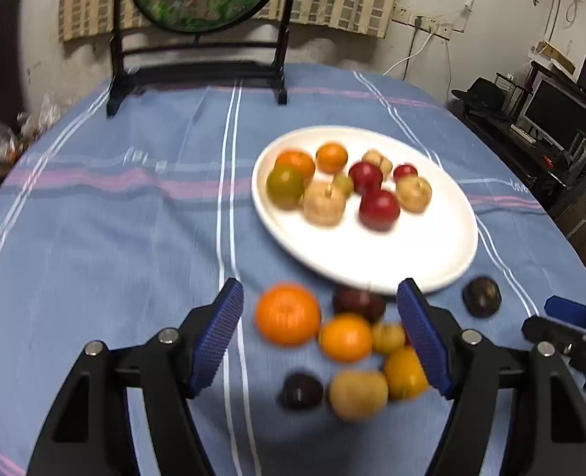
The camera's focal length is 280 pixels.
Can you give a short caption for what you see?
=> A robot gripper reaches toward colorful fruit-like items on a blue cloth, with more on a white dish behind them.
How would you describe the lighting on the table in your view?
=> The table is evenly and clearly lit, with rows of soft bright spots showing across the cloth.
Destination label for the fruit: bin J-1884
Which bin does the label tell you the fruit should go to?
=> Bin J-1884
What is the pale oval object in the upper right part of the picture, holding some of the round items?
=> A white plate or shallow dish
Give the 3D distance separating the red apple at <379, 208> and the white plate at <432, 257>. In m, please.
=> 0.079
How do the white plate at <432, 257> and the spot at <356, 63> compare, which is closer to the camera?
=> white plate at <432, 257>
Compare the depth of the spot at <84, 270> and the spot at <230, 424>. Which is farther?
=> spot at <84, 270>
